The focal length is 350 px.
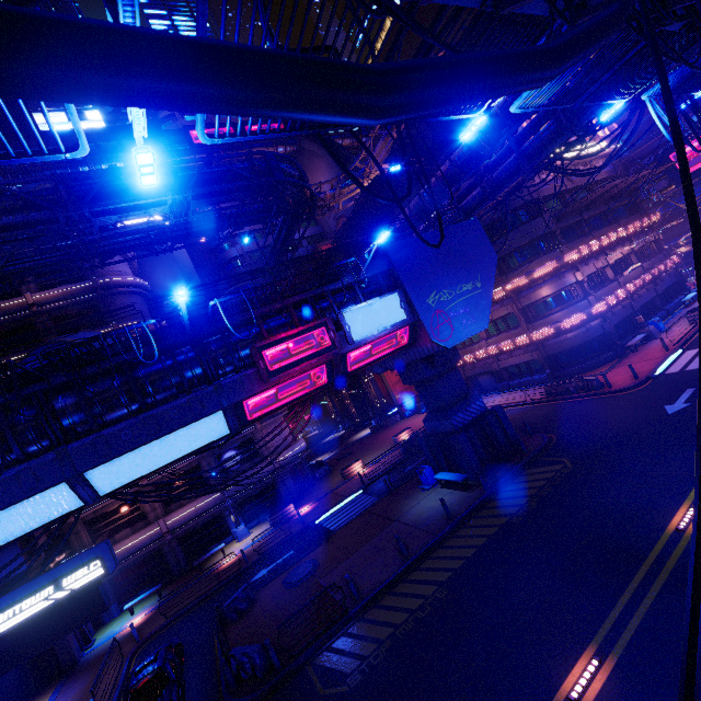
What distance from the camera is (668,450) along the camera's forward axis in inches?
567

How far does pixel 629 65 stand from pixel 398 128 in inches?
292

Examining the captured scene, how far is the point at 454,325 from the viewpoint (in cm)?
1822

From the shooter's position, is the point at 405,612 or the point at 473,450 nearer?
the point at 405,612

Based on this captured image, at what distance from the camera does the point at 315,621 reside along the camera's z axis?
14.3 meters

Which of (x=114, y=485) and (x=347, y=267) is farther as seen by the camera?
(x=347, y=267)

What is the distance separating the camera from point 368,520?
2114cm

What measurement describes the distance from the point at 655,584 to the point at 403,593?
816 cm

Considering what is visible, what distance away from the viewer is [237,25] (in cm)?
389

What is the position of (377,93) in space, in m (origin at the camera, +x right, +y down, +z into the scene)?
(0.06, -0.62, 0.85)

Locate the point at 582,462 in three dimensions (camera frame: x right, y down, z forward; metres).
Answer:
(10.96, 5.31, 16.58)

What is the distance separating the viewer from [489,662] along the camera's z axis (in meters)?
9.45

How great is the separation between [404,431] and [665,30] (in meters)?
31.7

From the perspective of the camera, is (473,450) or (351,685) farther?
(473,450)

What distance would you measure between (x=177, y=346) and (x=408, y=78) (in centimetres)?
1470

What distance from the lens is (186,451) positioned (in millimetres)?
13211

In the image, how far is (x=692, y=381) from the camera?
750 inches

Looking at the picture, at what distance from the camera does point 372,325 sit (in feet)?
53.4

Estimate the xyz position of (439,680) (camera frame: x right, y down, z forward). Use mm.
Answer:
(2445, 9046, 9602)

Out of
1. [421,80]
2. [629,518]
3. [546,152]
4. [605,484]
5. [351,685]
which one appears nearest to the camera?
[421,80]

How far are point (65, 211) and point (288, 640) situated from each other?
70.7 feet

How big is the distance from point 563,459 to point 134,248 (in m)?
31.0

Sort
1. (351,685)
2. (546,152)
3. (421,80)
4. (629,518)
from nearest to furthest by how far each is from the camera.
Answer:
(421,80) → (351,685) → (629,518) → (546,152)
